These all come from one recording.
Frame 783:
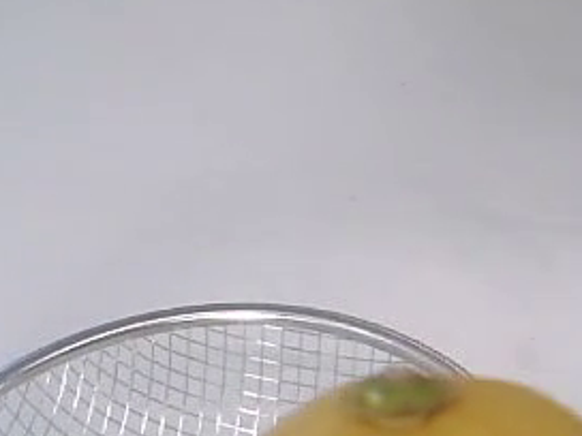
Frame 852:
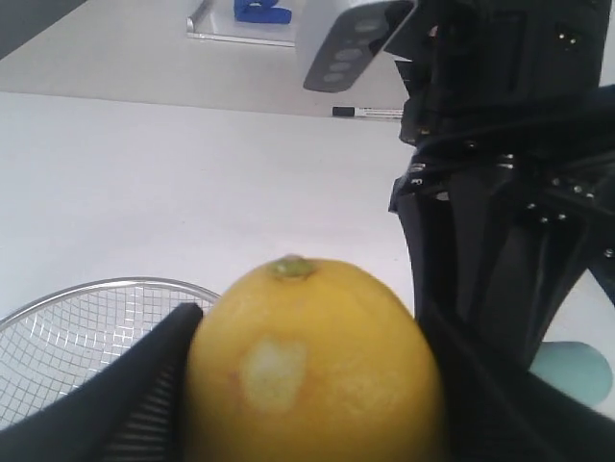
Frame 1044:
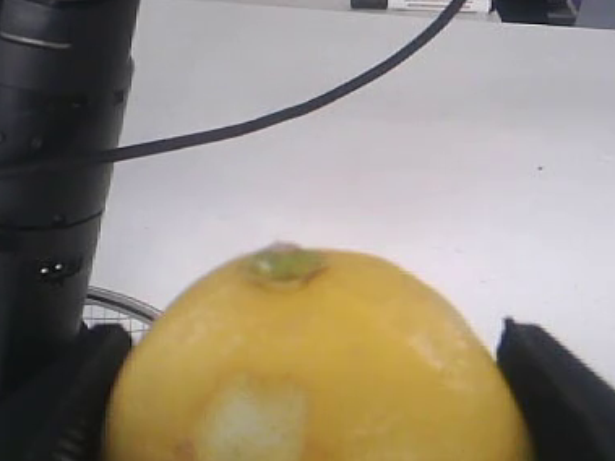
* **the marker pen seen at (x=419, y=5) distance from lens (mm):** 737
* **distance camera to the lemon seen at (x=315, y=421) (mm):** 83
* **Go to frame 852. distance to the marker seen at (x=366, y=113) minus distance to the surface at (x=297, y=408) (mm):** 675
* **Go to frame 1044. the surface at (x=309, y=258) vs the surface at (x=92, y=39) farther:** surface at (x=92, y=39)
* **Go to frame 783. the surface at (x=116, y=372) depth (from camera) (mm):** 343
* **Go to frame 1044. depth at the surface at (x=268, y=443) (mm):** 82
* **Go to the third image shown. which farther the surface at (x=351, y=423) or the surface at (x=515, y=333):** surface at (x=515, y=333)
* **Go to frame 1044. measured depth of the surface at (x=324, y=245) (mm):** 473
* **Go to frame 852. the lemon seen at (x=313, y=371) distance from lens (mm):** 80
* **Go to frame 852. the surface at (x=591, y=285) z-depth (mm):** 455
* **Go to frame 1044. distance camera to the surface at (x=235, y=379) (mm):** 87
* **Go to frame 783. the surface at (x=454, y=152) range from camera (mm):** 534
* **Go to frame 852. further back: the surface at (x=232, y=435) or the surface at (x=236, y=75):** surface at (x=236, y=75)
